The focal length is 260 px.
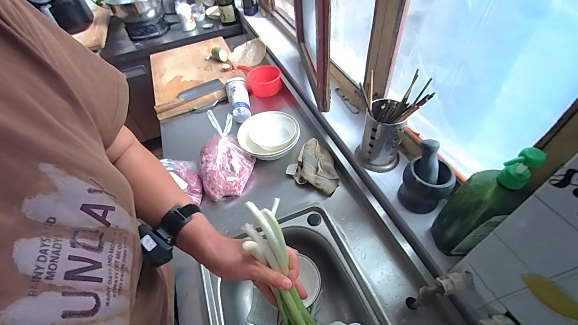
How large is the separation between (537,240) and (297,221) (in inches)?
20.17

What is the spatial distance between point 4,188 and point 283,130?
2.469 ft

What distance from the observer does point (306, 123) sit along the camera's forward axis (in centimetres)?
98.6

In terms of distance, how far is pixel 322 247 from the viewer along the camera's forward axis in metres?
0.738

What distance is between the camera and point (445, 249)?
565 millimetres

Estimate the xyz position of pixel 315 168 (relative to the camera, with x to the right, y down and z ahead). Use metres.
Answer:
(0.080, 0.018, 0.808)

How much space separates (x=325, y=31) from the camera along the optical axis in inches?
27.01

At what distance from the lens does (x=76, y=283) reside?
246mm

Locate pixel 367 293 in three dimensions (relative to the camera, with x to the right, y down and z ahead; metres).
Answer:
(0.184, 0.306, 0.618)

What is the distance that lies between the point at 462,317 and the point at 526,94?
1.440 feet

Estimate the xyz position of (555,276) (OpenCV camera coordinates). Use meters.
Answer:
(0.337, 0.145, 0.335)

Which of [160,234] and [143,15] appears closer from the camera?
[160,234]

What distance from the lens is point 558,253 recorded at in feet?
1.059

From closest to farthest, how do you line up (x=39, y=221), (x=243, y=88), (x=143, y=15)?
(x=39, y=221) < (x=243, y=88) < (x=143, y=15)

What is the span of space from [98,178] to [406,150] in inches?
27.52

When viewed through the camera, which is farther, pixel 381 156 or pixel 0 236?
pixel 381 156

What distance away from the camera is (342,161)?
80.9 centimetres

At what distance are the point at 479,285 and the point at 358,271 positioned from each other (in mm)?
250

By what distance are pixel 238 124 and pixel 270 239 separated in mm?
683

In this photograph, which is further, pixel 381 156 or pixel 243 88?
pixel 243 88

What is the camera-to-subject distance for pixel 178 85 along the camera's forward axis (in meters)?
1.180

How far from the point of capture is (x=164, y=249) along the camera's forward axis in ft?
1.343

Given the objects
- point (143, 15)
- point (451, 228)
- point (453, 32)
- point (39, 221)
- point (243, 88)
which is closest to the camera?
point (39, 221)
